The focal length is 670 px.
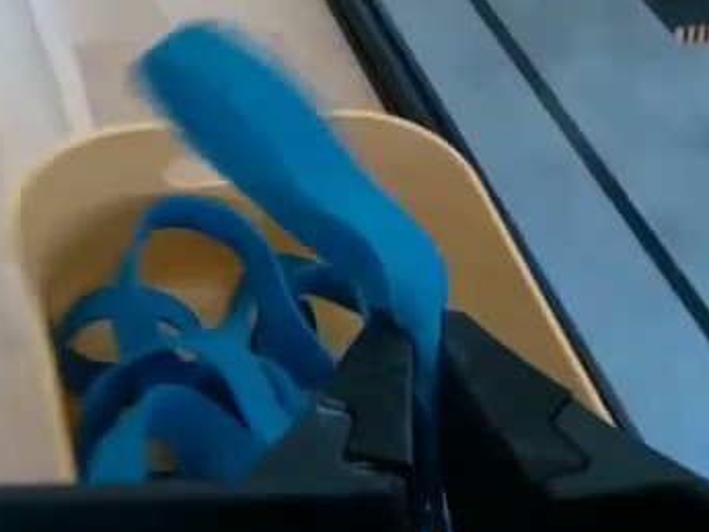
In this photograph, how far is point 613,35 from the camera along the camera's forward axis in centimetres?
228.3

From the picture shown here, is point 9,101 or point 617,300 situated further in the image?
point 617,300

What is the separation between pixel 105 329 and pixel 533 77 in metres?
1.99

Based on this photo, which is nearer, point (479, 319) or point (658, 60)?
point (479, 319)

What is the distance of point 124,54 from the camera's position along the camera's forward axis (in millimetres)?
310

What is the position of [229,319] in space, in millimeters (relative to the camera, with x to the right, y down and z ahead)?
(-40, 17, 211)

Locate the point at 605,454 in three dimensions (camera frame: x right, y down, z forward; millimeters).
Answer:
(23, 17, 63)

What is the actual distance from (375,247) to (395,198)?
0.428ft

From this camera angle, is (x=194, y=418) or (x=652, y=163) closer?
(x=194, y=418)

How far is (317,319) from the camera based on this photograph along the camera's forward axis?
0.25m

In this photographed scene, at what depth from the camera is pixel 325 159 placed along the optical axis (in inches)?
4.41

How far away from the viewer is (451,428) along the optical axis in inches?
3.48

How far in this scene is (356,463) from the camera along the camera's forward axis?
0.06 metres

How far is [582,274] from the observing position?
1.63m

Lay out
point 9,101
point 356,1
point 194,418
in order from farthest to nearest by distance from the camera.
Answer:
point 356,1
point 9,101
point 194,418

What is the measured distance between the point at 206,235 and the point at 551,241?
1.52 metres

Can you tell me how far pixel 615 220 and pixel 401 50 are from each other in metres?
1.56

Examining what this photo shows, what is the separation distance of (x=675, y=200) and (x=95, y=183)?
1989 mm

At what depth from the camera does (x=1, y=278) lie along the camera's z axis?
0.24 metres

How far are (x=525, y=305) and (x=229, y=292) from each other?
10.5 cm

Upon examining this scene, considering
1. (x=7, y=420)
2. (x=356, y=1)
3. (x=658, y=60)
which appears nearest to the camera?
(x=7, y=420)

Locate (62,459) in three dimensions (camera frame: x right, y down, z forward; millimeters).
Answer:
(-72, 48, 166)

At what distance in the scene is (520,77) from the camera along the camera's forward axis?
6.494 feet
